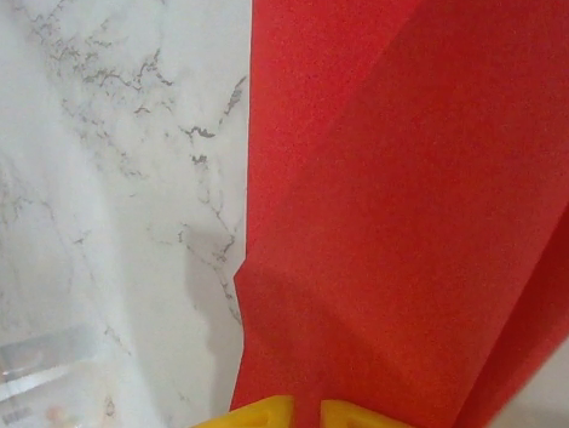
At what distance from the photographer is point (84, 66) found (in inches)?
6.81

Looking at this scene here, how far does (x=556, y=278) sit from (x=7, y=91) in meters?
0.279

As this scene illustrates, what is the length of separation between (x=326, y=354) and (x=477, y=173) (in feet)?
0.146

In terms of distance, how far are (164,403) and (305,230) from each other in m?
0.100

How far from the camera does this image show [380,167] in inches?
2.92

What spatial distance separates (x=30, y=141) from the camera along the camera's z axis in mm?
237

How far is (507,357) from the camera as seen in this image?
64 mm

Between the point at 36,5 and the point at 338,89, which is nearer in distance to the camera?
the point at 338,89

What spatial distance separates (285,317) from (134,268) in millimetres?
82

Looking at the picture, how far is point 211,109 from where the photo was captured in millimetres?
115

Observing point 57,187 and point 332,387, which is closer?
point 332,387

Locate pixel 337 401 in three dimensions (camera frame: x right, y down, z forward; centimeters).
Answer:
(0.9, 3.4, 8.4)

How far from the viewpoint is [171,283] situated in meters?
0.142

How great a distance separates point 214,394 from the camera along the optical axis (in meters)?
0.131

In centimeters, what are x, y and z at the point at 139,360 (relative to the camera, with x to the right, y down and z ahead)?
(-5.1, 5.2, 16.8)

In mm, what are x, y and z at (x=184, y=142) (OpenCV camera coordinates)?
(-26, -18, 126)

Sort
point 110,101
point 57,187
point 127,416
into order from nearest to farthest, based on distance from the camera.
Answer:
point 110,101, point 127,416, point 57,187

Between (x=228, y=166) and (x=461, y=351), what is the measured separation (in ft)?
0.221

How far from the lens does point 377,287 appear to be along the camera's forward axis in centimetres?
7.7

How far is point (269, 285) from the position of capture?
0.099 m

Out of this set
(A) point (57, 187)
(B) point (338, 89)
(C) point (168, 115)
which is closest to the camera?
(B) point (338, 89)

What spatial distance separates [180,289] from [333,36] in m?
0.086

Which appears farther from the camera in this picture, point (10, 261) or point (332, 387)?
point (10, 261)
